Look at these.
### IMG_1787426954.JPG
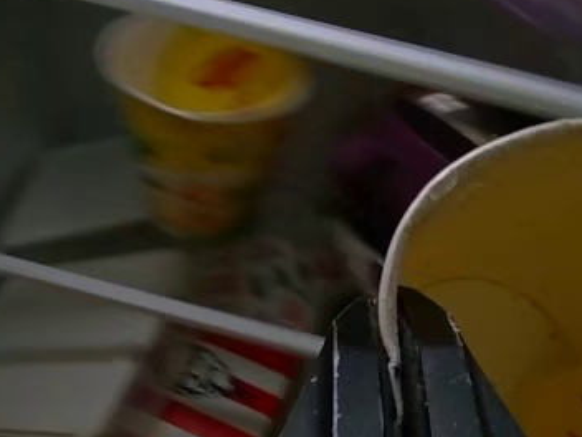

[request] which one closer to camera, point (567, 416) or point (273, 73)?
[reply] point (567, 416)
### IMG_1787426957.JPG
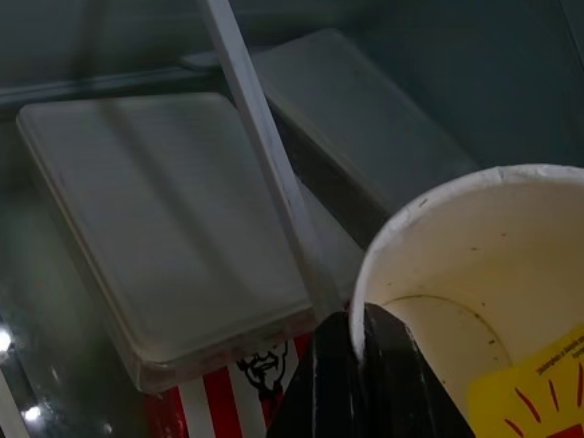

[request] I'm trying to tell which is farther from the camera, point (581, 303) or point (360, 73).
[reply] point (360, 73)
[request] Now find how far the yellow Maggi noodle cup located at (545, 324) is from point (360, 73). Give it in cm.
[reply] 36.3 cm
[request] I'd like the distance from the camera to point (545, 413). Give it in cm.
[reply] 13.1 cm
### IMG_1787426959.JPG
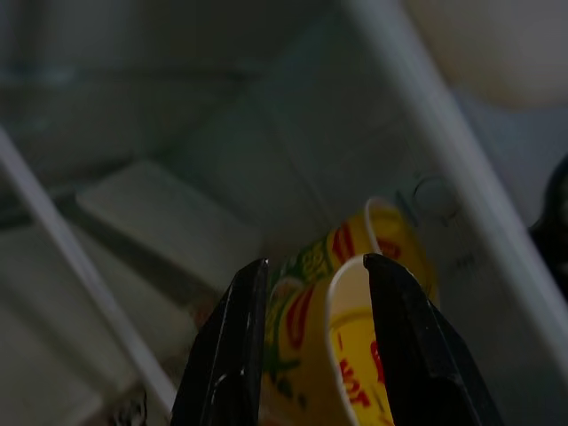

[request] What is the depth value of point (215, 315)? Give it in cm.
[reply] 8.1 cm
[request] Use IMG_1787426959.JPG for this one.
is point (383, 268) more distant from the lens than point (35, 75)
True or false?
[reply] false
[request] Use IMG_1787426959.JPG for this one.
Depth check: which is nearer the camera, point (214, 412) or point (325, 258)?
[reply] point (214, 412)
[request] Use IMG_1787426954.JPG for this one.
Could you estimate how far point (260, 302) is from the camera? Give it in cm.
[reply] 54.1 cm
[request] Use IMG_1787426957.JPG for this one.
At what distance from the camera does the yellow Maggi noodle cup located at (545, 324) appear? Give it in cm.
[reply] 14.0 cm
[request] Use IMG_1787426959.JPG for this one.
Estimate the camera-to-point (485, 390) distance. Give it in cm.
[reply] 6.5 cm
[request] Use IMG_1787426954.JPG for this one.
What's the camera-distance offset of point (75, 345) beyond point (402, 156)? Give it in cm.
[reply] 16.1 cm
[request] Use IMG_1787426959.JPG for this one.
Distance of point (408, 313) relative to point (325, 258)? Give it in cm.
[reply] 11.5 cm
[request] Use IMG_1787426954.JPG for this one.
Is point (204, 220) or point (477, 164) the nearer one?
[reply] point (477, 164)
